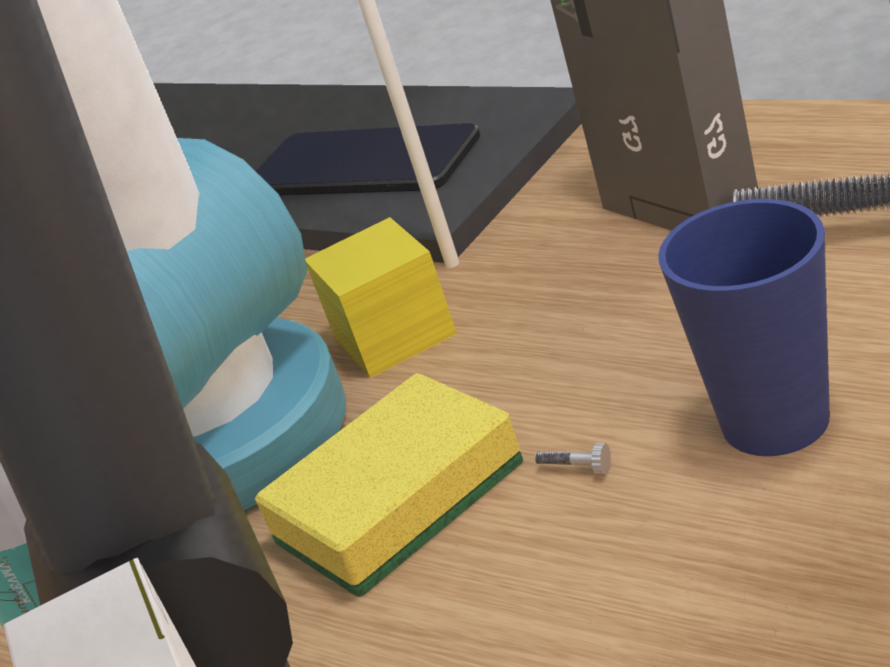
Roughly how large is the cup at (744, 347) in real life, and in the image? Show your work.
Real size ≈ 11.0 cm
Edges: (740, 201), (747, 454)
Apparent size = √((747 − 740)² + (454 − 201)²) = 253 px
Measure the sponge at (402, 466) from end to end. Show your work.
Real size ≈ 11.0 cm
Edges: (296, 556), (482, 401)
Apparent size = √((482 − 296)² + (556 − 401)²) = 242 px
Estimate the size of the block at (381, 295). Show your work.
Real size ≈ 7.4 cm
Edges: (352, 235), (412, 356)
Apparent size = √((412 − 352)² + (356 − 235)²) = 135 px
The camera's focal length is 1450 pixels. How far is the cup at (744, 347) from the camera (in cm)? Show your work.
Distance from the camera = focal length × real size / apparent size = 1450 × 11.0 / 253 = 63.0 cm
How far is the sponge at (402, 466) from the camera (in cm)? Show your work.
Distance from the camera = focal length × real size / apparent size = 1450 × 11.0 / 242 = 65.9 cm
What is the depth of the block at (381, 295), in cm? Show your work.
Distance from the camera = focal length × real size / apparent size = 1450 × 7.4 / 135 = 79.5 cm
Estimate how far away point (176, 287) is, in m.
0.650
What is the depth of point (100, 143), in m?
0.622
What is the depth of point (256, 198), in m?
0.690
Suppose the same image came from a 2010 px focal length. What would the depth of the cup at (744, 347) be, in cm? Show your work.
Distance from the camera = focal length × real size / apparent size = 2010 × 11.0 / 253 = 87.4 cm
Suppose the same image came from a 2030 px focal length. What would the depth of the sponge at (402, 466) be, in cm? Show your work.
Distance from the camera = focal length × real size / apparent size = 2030 × 11.0 / 242 = 92.3 cm
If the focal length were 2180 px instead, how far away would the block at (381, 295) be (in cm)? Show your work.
Distance from the camera = focal length × real size / apparent size = 2180 × 7.4 / 135 = 119.5 cm
